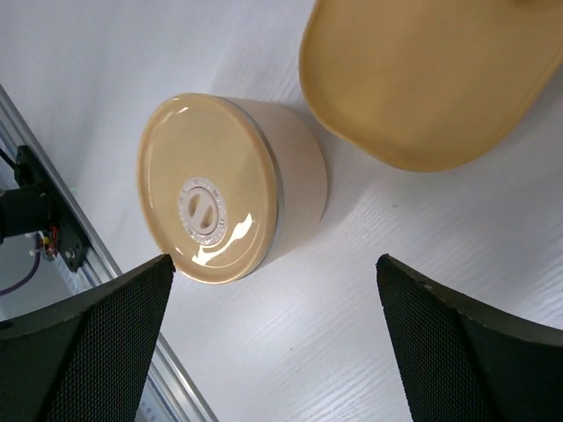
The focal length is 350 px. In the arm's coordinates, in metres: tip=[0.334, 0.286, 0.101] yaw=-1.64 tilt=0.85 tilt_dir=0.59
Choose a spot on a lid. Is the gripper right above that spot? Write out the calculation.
Lid: pixel (206, 175)
Where the gripper would land: (355, 217)
Offset right in the image ~ -0.066 m
Offset up in the image ~ 0.028 m
Image right, in the arm's axes = (cos(yaw), sin(yaw)) = (cos(-1.64), sin(-1.64)) = (-0.069, -0.998)
Image up, in the arm's axes = (-sin(yaw), cos(yaw)) = (0.998, -0.069)
Move = offset right * image right + offset up * image up = -0.066 * (-0.069, -0.998) + 0.028 * (0.998, -0.069) = (0.032, 0.064) m
New position = tip + move = (0.334, 0.286) + (0.032, 0.064) = (0.366, 0.350) m
Distance to move = sqrt(0.032**2 + 0.064**2) = 0.072 m
Lined up (within 0.02 m)? 0.072 >= 0.02, so no
